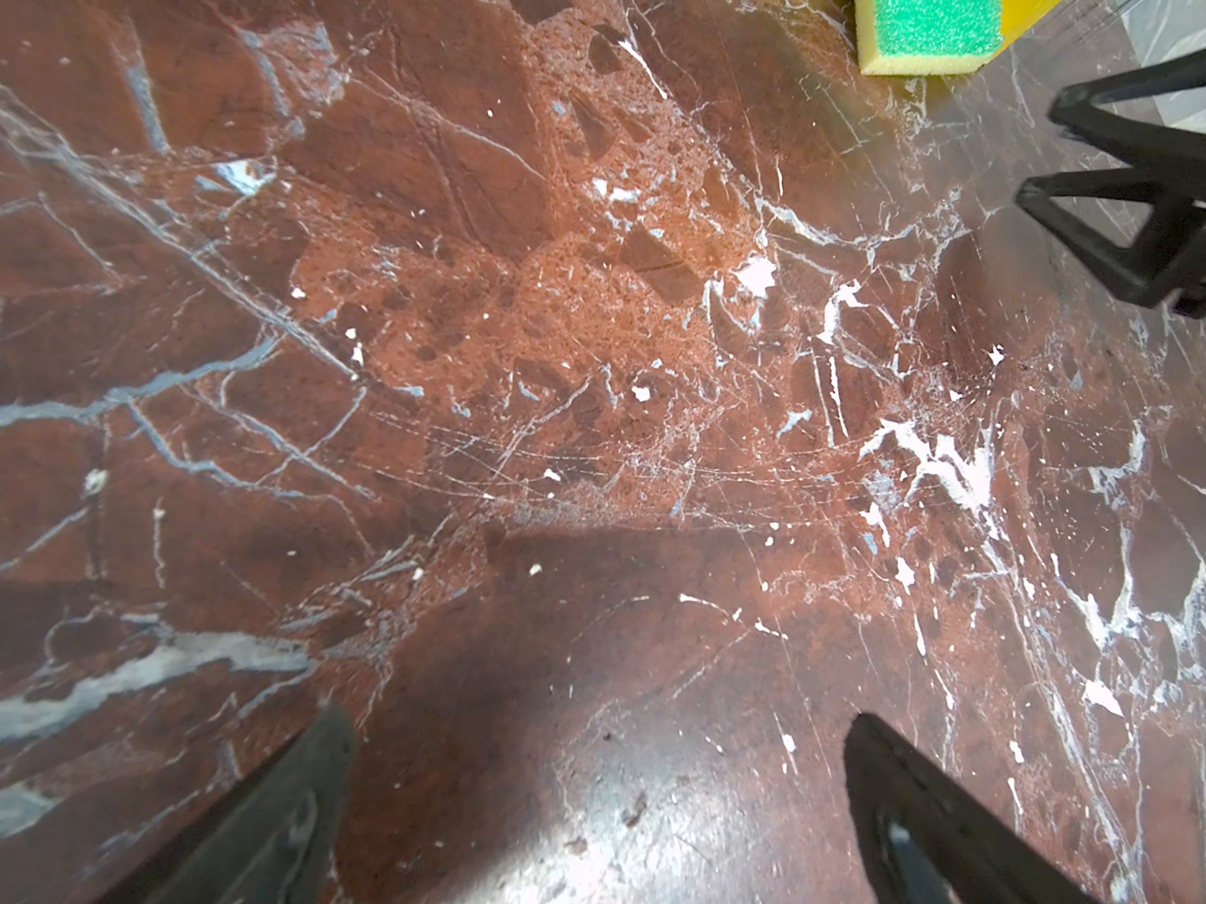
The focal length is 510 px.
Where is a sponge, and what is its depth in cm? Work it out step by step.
Location: (919, 36)
Edges: (859, 37), (1001, 37)
Size in the image = 1001 - 859 = 142 px
Physical size ~ 7.9 cm
Depth = focal length * physical size / size in the image = 510 * 7.9 / 142 = 28.4 cm
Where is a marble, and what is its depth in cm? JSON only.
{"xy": [529, 377], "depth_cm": 15.4}
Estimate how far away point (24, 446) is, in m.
0.104
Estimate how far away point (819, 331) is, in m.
0.213
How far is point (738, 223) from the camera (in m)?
0.208
